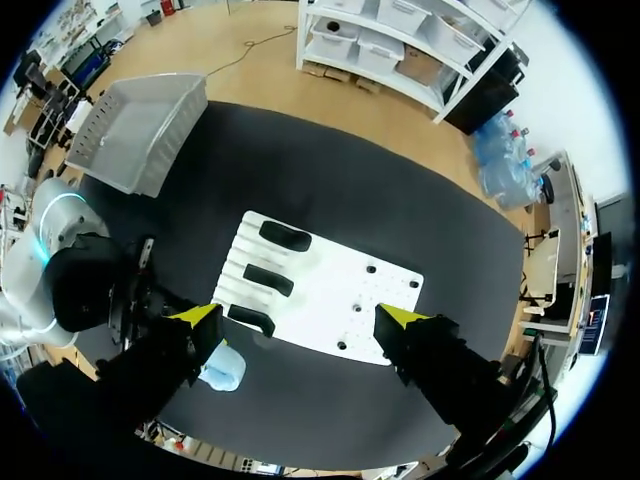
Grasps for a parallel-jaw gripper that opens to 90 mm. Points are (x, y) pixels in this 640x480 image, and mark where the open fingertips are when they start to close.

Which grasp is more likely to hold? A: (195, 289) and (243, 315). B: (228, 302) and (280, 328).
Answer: B

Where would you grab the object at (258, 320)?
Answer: [[248, 330], [258, 303]]

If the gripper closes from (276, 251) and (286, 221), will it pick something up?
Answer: Yes

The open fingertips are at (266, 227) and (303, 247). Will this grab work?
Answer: No

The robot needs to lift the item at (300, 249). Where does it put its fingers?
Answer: [[278, 254], [291, 222]]

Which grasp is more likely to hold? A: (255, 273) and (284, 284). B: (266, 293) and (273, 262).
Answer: B

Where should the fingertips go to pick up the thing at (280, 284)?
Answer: [[264, 293], [275, 264]]

